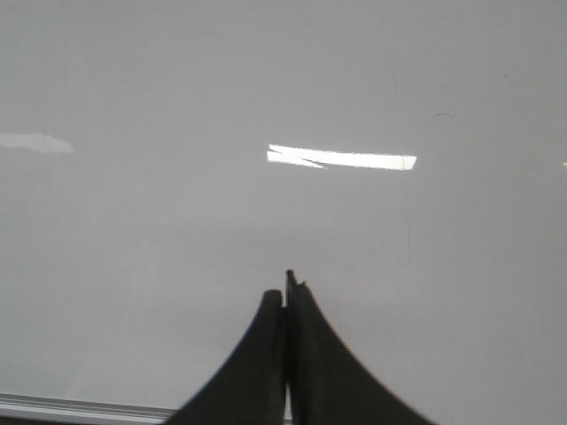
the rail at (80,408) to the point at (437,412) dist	264 millimetres
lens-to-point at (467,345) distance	306 millimetres
